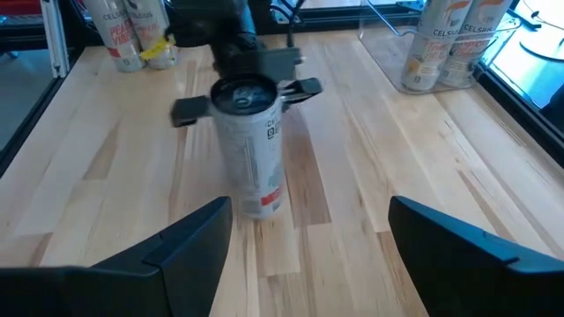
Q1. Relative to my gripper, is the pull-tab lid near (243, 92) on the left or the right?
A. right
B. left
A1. B

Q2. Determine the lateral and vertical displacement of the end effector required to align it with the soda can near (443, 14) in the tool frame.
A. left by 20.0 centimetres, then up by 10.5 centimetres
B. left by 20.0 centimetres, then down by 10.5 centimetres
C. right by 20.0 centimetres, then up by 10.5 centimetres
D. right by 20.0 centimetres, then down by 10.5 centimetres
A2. C

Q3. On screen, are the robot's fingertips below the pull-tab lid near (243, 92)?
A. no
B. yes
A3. B

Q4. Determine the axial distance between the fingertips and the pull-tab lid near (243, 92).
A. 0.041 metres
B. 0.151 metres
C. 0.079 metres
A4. B

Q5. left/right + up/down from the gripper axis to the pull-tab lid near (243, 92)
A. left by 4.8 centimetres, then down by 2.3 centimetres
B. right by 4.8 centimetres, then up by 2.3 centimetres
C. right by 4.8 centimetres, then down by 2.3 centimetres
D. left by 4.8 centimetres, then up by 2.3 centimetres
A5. D

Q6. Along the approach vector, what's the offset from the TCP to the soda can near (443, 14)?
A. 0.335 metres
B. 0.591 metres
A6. A

